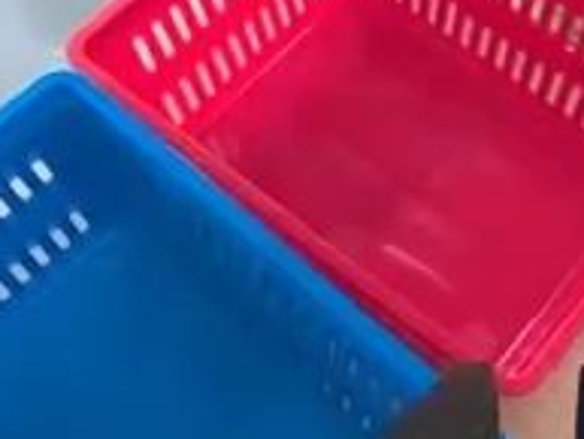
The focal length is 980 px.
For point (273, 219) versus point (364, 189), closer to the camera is point (273, 219).
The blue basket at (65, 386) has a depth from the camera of 11.1 in.
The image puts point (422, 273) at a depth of 11.6 in.
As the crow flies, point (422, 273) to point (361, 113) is 2.3 in.
